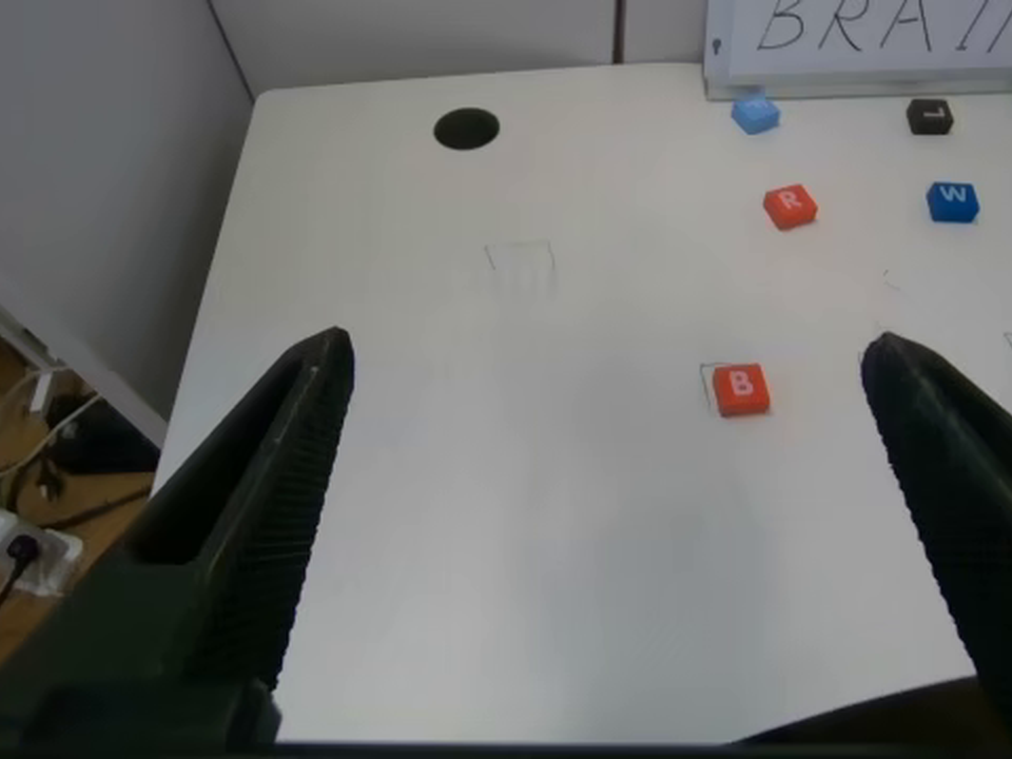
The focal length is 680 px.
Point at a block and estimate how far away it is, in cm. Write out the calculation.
Pixel: (738, 380)
Edges: (716, 393), (766, 387)
Apparent size = √((766 − 716)² + (393 − 387)²) = 50 px
Real size ≈ 3.3 cm
Distance from the camera = focal length × real size / apparent size = 680 × 3.3 / 50 = 44.9 cm
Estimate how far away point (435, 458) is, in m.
0.43
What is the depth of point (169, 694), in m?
0.06
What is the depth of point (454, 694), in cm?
35.4
